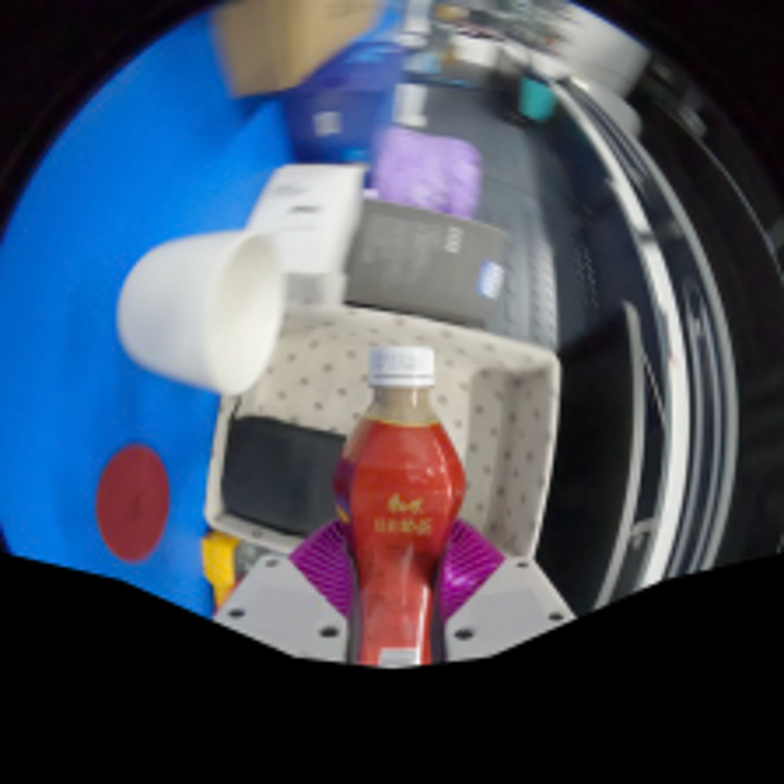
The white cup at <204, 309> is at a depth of 10.2 cm.
